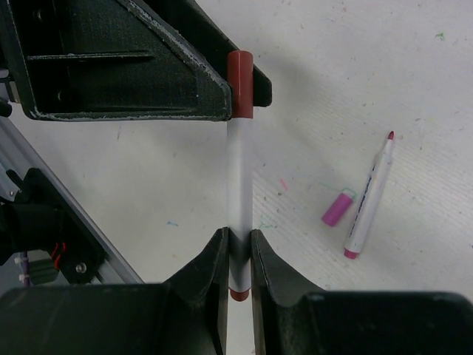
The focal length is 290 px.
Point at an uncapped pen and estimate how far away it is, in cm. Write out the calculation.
Pixel: (367, 200)
Edge pixels: (349, 258), (393, 132)
Apparent span = sqrt((393 - 349)^2 + (258 - 132)^2) = 133 px
Physical span ≈ 11.3 cm
Depth = focal length * physical span / apparent span = 290 * 11.3 / 133 = 24.6 cm
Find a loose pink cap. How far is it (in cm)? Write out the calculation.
Pixel: (338, 208)
Edge pixels: (326, 224), (347, 195)
Apparent span = sqrt((347 - 326)^2 + (224 - 195)^2) = 36 px
Physical span ≈ 3.1 cm
Depth = focal length * physical span / apparent span = 290 * 3.1 / 36 = 25.0 cm
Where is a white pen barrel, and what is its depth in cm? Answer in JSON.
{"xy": [239, 177], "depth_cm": 13.7}
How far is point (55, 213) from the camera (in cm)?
39.1
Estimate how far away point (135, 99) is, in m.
0.12
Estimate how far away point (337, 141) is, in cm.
26.4
